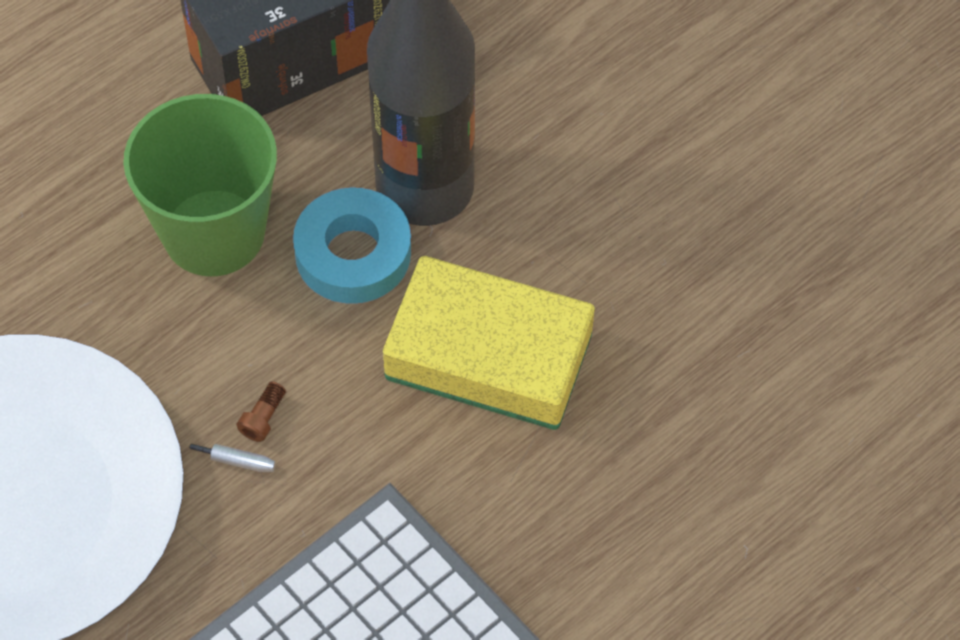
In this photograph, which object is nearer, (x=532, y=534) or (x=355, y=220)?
(x=532, y=534)

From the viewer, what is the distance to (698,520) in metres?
1.285

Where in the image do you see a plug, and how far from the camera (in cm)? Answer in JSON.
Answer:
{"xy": [237, 457], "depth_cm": 129.2}

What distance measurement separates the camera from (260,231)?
134.4cm

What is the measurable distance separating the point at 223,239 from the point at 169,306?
0.065 m

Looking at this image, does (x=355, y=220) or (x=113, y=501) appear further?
(x=355, y=220)

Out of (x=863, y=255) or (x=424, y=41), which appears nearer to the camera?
(x=424, y=41)

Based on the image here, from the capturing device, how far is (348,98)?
56.08 inches

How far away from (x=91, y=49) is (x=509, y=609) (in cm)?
46.1

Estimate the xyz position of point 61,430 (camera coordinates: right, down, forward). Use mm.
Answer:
(-238, 63, 1306)

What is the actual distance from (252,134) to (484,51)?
185mm

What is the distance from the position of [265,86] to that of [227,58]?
48 mm

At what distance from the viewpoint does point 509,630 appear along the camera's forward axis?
123.4 cm

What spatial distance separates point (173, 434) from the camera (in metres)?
1.283

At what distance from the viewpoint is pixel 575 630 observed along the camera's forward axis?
1.252m

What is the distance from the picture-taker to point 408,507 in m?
1.273

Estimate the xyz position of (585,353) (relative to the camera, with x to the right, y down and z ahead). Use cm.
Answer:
(6.1, 1.9, 133.5)

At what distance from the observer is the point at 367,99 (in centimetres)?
142.4
